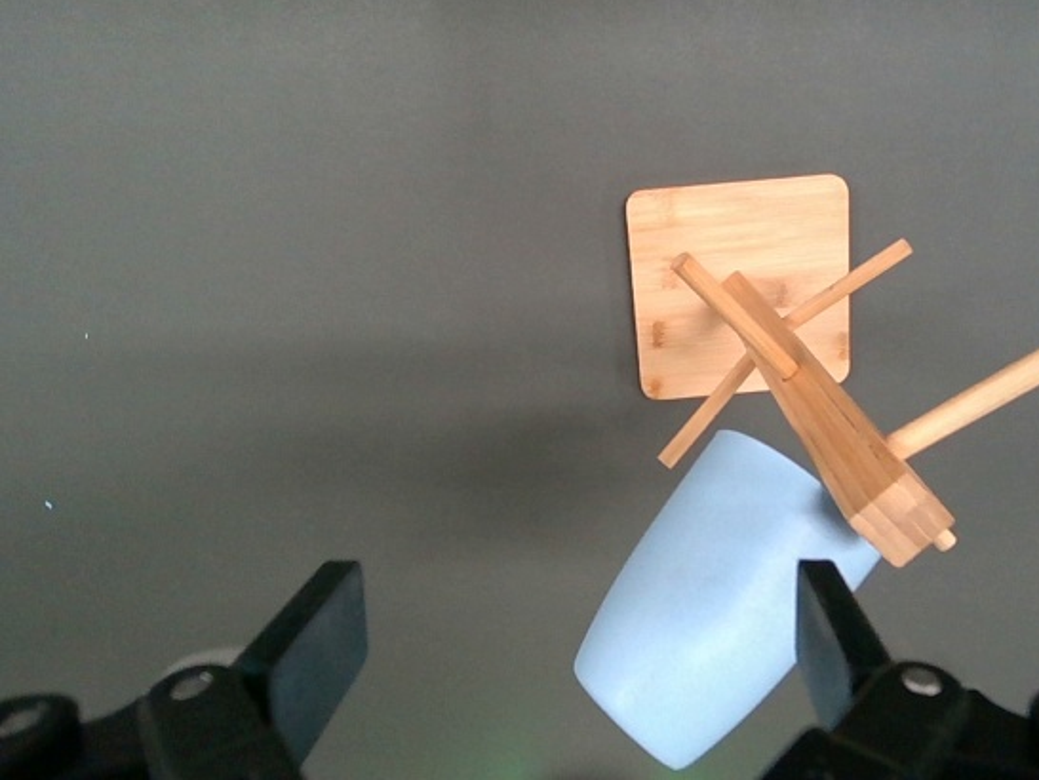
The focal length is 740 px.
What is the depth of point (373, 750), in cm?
66.4
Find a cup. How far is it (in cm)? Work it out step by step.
Pixel: (687, 647)
Opposite edges: (615, 720), (814, 477)
Size in pixels = sqrt((814 - 615)^2 + (720 - 477)^2) = 314 px
Real size: about 10.9 cm
Depth = focal length * real size / size in pixels = 740 * 10.9 / 314 = 25.7 cm
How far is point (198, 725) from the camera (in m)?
0.097
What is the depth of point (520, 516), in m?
0.607
